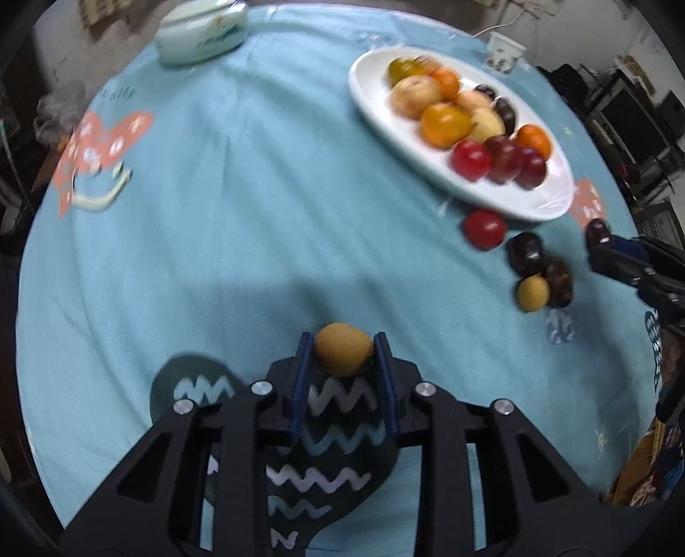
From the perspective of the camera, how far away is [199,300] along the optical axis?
0.446 ft

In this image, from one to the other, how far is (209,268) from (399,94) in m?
0.20

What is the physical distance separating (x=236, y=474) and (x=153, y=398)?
108 mm

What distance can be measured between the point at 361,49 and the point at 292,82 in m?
0.14

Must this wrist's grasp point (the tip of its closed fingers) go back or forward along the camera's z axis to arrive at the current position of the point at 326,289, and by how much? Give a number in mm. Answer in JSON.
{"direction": "forward", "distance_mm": 19}

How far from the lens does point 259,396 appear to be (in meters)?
0.07

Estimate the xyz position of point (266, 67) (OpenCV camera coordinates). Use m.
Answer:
(-0.086, -0.229, 0.220)

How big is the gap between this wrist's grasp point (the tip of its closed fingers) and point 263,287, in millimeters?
54

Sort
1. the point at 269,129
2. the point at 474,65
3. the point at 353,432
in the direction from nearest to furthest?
the point at 353,432
the point at 269,129
the point at 474,65

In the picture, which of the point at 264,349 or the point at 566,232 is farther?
the point at 566,232

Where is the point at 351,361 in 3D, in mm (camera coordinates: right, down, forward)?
(4, 39, 111)

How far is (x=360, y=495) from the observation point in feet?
0.36

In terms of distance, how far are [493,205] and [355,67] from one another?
6.64 inches

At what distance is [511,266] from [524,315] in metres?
0.04

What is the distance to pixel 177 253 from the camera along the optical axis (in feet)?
0.47

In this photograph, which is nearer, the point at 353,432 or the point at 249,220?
the point at 353,432

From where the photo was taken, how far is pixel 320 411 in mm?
127

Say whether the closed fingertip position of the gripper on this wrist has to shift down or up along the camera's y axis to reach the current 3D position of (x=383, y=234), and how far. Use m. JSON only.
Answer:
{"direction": "up", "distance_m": 0.059}

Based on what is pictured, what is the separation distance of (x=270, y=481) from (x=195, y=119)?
281mm

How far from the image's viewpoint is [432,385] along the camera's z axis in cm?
7.9

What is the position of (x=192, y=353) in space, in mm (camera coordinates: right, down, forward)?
(-84, 46, 126)

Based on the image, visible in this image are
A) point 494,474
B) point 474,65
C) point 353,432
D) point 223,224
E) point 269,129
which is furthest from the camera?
point 474,65

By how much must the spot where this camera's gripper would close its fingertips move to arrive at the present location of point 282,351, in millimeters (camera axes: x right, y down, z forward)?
(-32, 8, 4)

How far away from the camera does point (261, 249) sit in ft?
0.50

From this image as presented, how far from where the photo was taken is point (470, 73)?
23.9 cm

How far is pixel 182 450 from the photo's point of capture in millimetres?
46

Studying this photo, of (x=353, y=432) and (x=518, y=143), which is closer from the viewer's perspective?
(x=353, y=432)
